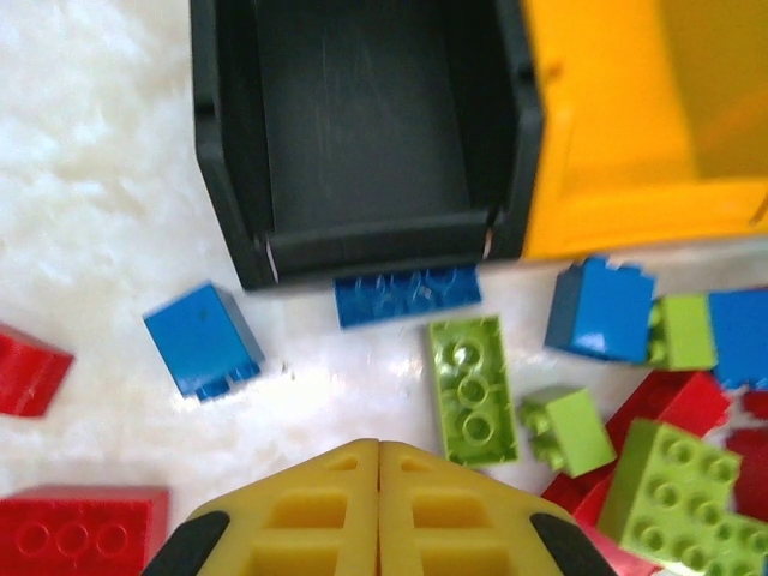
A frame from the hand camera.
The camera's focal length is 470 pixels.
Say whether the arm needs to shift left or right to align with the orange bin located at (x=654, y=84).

Right

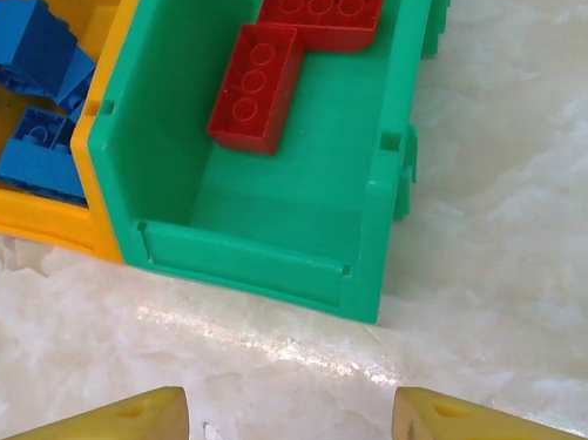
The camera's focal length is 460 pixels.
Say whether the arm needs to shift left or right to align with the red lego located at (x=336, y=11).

Right

